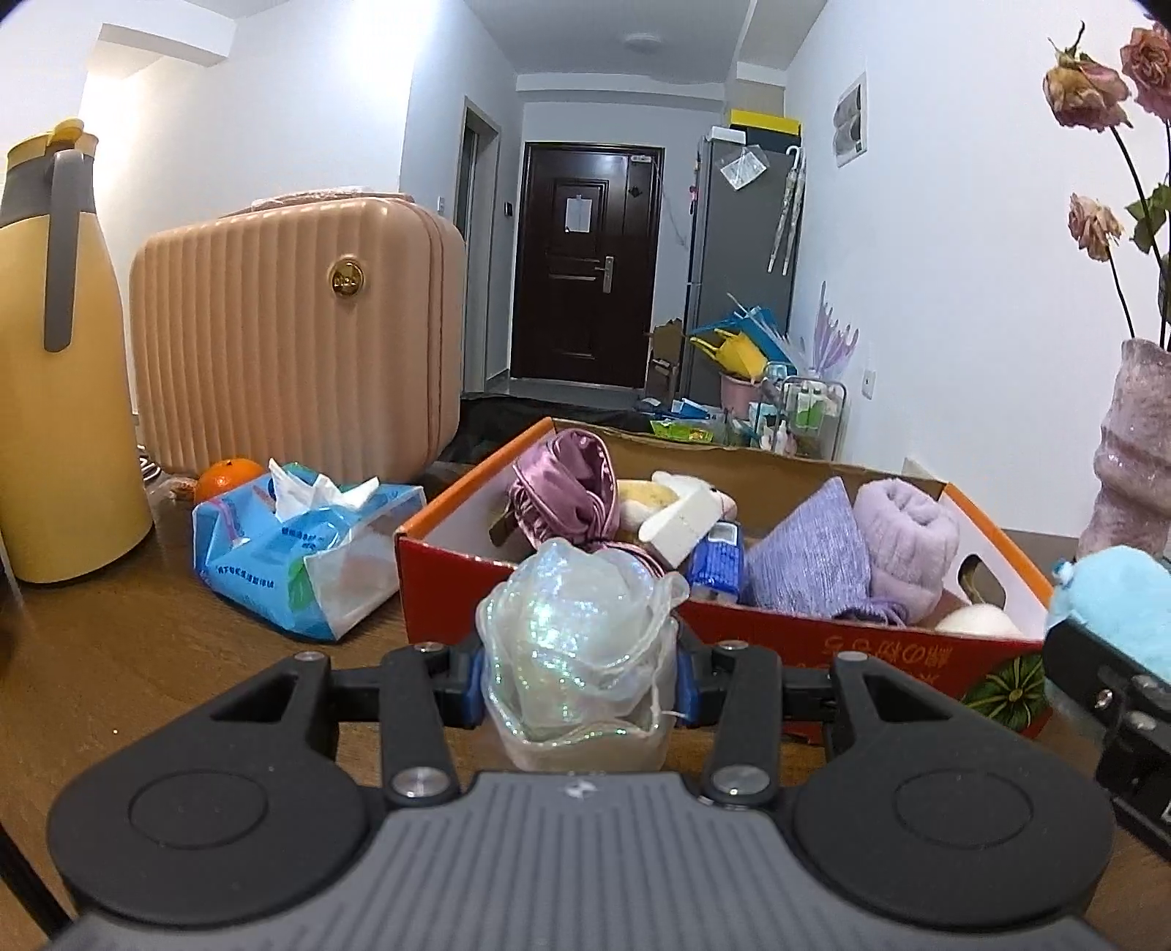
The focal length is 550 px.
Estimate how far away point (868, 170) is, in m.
1.522
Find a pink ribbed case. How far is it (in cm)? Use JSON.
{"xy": [301, 322], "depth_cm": 34.3}
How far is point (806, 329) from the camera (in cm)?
234.2
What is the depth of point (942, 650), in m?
0.178
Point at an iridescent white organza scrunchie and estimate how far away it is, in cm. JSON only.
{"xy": [579, 637], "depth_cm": 10.7}
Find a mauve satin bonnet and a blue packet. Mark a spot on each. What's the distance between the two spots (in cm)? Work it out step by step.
Mauve satin bonnet: at (564, 480), depth ≈ 27.9 cm
Blue packet: at (721, 560), depth ≈ 25.9 cm
Gap across the image ≈ 8.6 cm
Depth gap = 27.9 − 25.9 = 2.0 cm
Total distance = √(gap across the image² + depth gap²) = √(8.6² + 2.0²) = 8.8 cm
